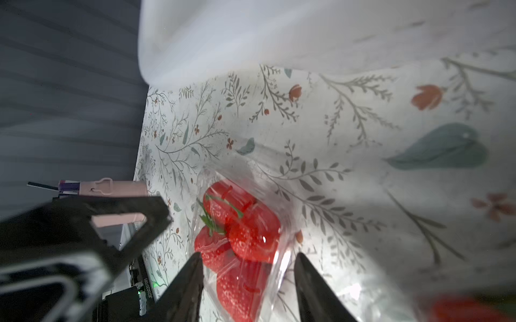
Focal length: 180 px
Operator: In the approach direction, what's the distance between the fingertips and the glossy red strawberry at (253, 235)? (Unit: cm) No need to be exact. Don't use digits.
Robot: two centimetres
